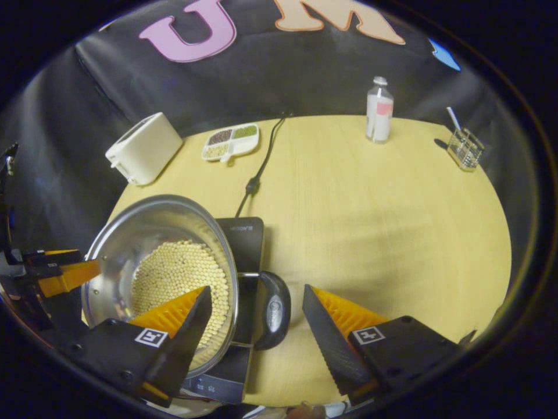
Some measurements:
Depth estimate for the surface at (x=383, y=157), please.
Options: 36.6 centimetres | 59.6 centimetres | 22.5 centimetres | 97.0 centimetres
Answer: 36.6 centimetres
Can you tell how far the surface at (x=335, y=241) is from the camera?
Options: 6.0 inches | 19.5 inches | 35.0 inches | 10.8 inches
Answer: 10.8 inches
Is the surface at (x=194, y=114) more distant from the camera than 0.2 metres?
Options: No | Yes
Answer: Yes
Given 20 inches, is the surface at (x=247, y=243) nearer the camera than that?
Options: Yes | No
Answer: Yes
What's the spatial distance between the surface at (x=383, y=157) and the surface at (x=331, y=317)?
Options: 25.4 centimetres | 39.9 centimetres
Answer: 39.9 centimetres
